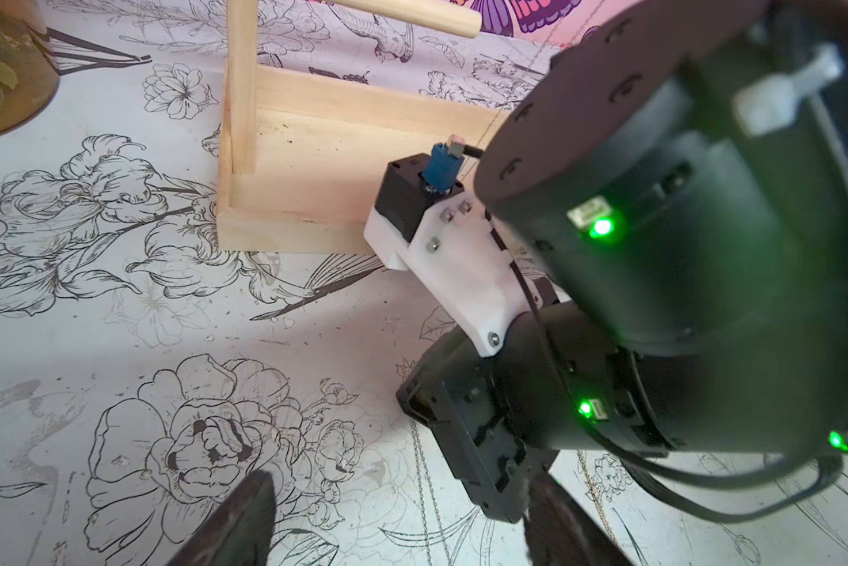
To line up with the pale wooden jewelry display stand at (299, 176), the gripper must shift left.
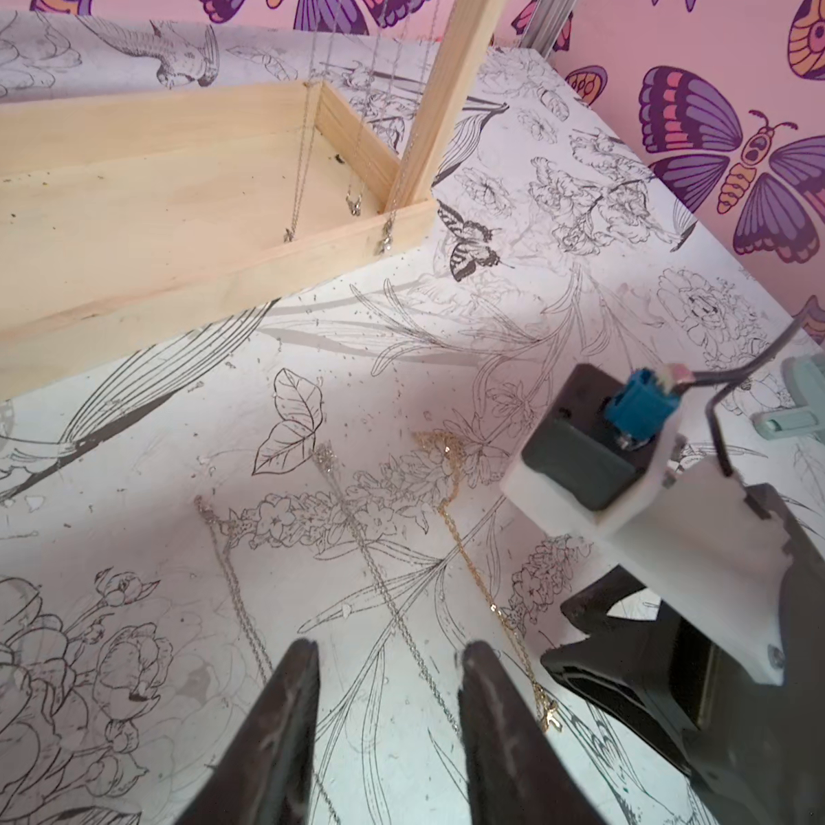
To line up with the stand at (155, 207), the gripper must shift left.
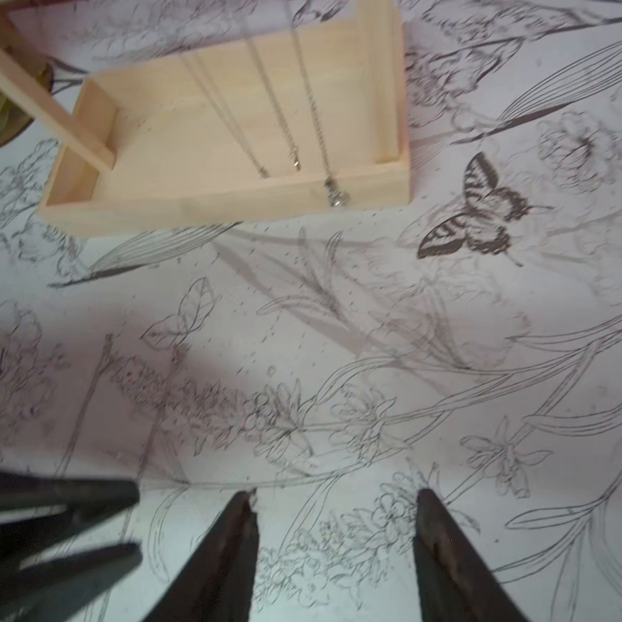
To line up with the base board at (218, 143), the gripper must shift left.
